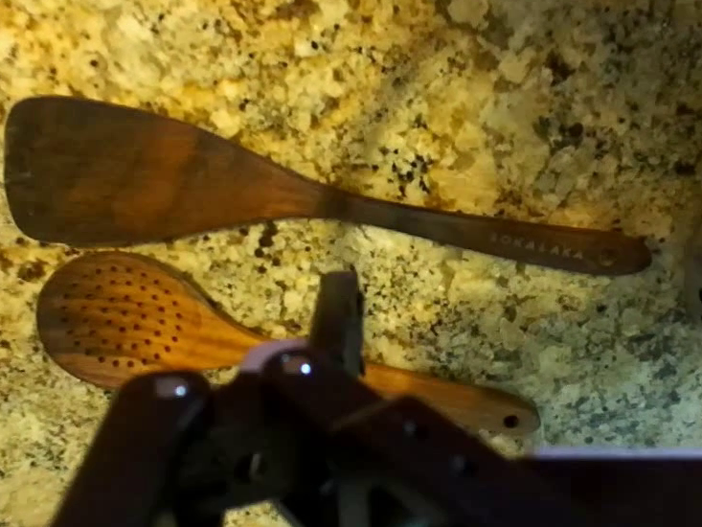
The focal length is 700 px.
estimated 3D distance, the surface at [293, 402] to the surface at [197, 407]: 0.014 m
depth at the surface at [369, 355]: 0.410 m
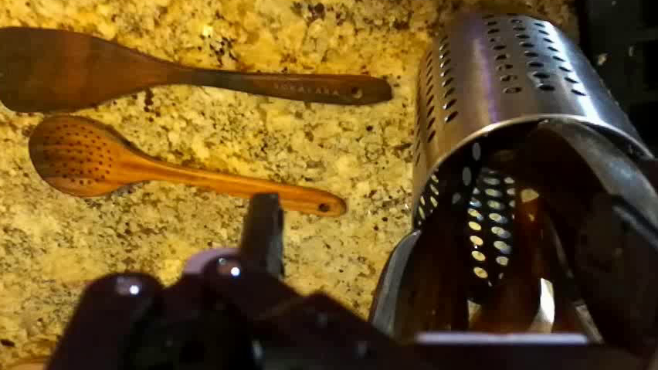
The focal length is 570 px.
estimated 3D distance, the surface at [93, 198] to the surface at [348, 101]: 0.267 m
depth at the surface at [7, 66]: 0.470 m
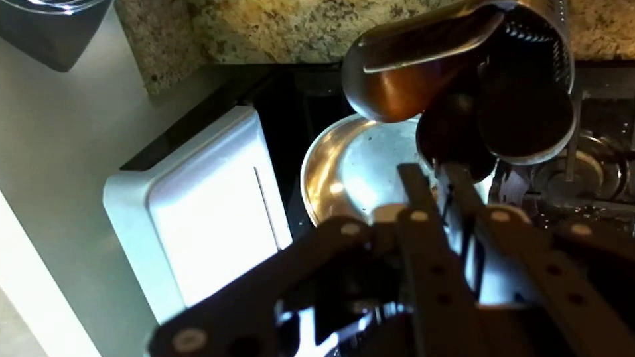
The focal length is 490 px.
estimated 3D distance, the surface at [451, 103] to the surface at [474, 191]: 0.239 m
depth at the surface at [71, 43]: 0.435 m
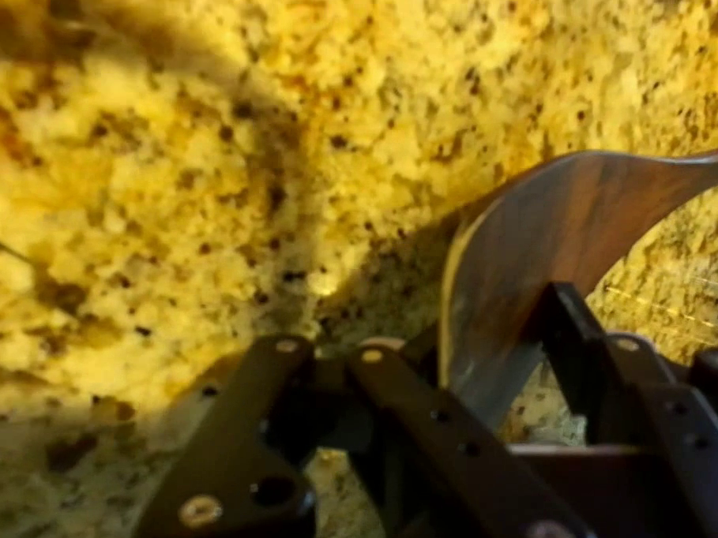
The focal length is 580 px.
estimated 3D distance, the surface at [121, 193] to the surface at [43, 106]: 0.021 m
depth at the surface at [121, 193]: 0.127 m
